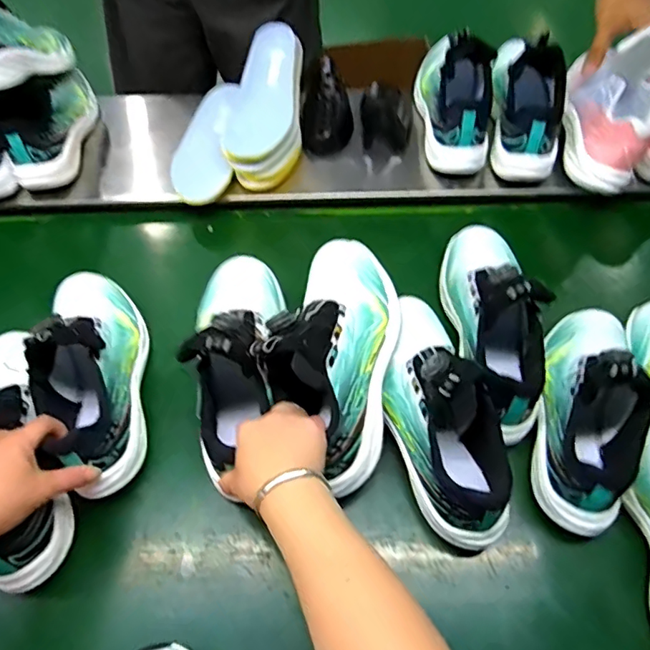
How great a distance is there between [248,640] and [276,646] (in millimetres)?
27

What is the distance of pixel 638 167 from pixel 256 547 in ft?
2.173

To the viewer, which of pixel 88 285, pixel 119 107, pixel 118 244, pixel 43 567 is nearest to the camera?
pixel 43 567

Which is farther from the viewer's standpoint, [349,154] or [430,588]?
[349,154]

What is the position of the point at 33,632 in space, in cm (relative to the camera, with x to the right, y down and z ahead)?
(-26.5, 28.0, 46.8)

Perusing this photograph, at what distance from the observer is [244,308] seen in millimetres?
533

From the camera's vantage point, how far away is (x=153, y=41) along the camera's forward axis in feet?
3.014

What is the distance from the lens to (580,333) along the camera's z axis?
542 millimetres

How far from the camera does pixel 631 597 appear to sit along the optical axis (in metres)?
0.463

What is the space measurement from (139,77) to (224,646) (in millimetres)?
948

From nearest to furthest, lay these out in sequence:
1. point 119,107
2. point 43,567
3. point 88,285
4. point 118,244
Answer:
point 43,567 < point 88,285 < point 118,244 < point 119,107

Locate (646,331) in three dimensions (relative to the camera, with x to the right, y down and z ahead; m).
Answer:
(0.344, 0.007, 0.550)

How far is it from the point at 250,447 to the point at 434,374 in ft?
0.543

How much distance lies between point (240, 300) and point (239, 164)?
0.226 meters

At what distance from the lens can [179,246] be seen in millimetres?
716

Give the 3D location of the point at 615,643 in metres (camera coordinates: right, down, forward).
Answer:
(0.255, 0.279, 0.451)

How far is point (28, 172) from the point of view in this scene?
2.233 feet

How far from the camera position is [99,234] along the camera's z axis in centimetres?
73.5

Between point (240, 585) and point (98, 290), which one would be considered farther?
point (98, 290)

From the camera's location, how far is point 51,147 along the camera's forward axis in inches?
26.97

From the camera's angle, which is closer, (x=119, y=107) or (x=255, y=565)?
(x=255, y=565)

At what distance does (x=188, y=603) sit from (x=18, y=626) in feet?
0.519

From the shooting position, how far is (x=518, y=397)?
46.6 centimetres
